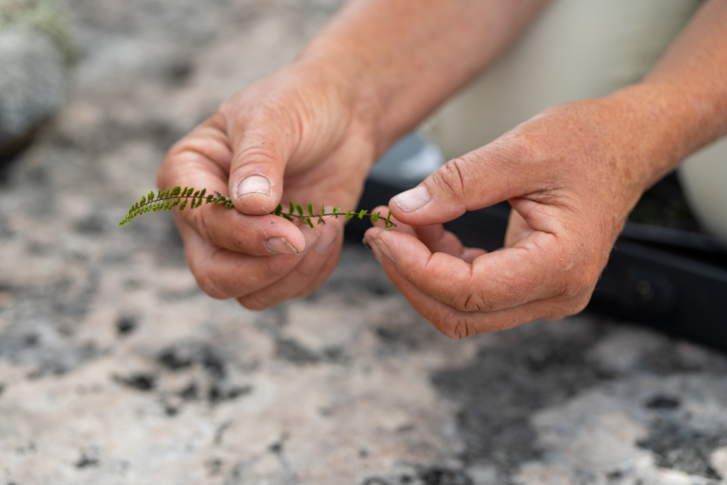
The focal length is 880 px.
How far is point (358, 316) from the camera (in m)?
0.58
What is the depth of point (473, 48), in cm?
59.7
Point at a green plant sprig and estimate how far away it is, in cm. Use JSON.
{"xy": [203, 197], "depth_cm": 43.4}
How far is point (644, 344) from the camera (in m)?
0.56
